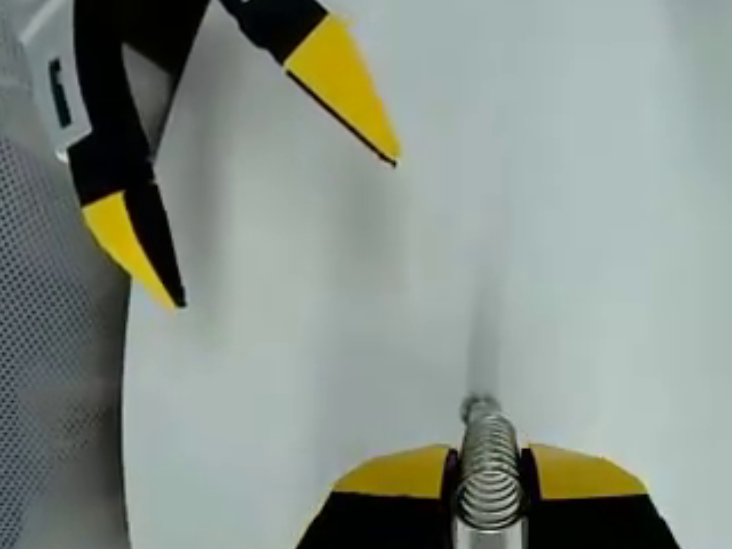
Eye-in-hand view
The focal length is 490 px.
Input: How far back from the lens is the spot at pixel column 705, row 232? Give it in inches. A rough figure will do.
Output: 8
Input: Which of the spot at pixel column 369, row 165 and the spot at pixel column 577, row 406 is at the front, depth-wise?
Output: spot at pixel column 577, row 406
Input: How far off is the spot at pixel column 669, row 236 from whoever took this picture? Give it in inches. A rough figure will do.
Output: 8
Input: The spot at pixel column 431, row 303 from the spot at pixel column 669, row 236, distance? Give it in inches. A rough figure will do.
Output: 5
